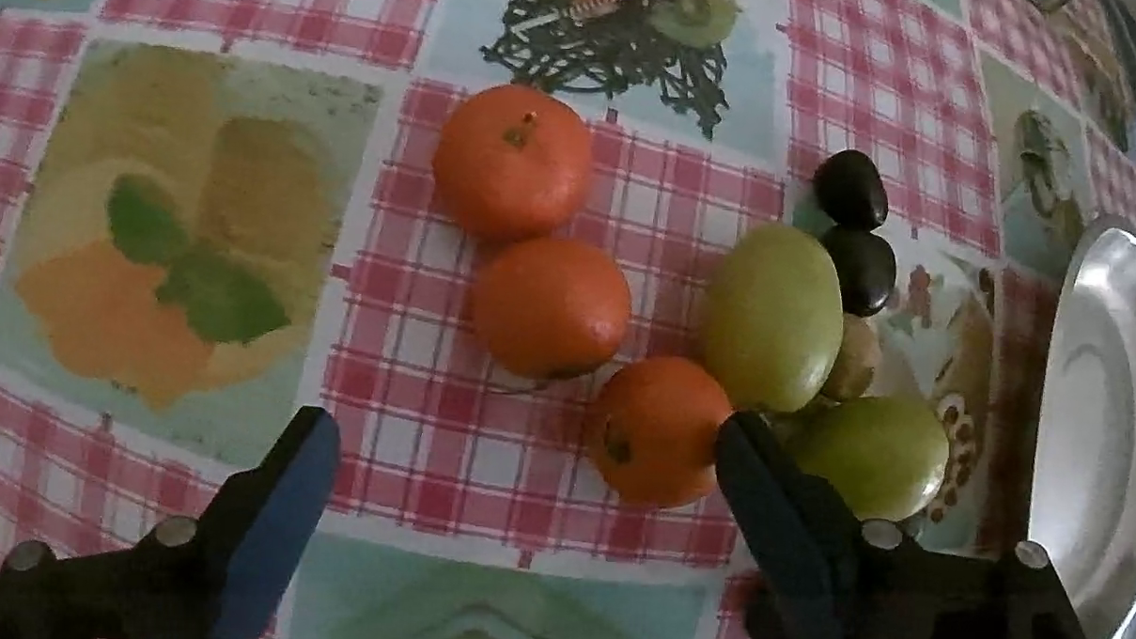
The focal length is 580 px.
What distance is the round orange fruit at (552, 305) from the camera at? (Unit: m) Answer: 0.125 m
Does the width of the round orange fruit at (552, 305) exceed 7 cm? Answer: no
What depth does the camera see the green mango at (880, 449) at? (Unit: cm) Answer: 12.7 cm
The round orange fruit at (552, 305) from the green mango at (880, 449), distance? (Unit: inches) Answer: 3.9 in
